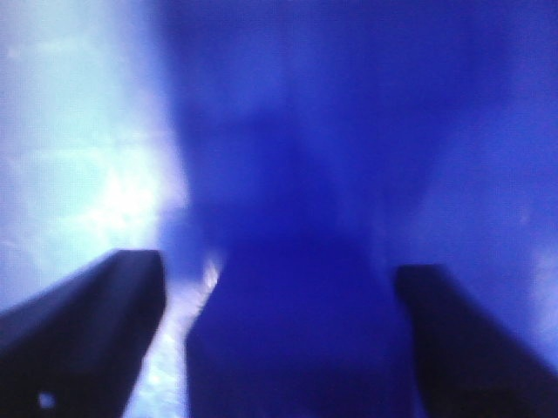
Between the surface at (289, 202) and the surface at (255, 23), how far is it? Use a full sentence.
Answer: Measured point to point, the surface at (255, 23) and the surface at (289, 202) are 5.7 centimeters apart.
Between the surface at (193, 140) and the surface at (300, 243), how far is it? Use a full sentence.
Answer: Measured point to point, the surface at (300, 243) and the surface at (193, 140) are 4.9 centimeters apart.
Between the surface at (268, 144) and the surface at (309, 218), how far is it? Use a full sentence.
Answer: Measured point to point, the surface at (309, 218) and the surface at (268, 144) are 2.8 centimeters apart.
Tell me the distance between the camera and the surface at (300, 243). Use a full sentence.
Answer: The z-distance from the camera to the surface at (300, 243) is 14.3 centimeters.
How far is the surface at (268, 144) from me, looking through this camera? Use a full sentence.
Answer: Relative to the camera, the surface at (268, 144) sits at a depth of 14.1 centimeters.
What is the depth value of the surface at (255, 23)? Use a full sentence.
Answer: The camera is separated from the surface at (255, 23) by 13.3 centimeters.
